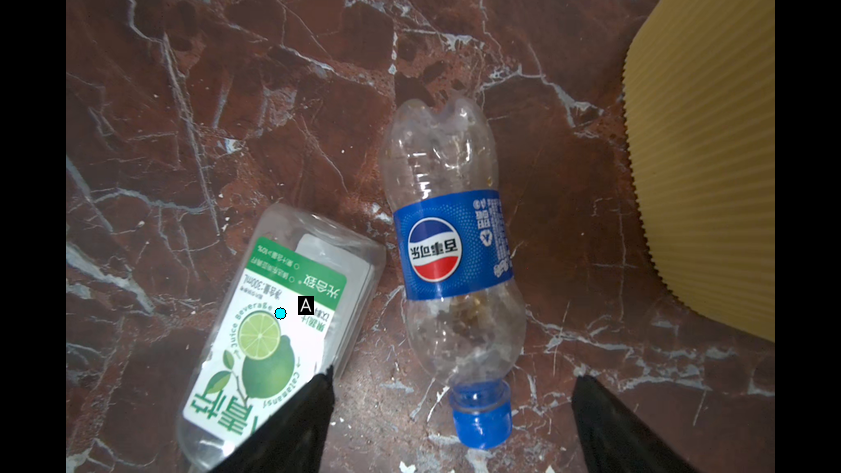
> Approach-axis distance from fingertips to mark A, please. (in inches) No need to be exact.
2
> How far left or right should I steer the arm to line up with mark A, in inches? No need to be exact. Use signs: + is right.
-3
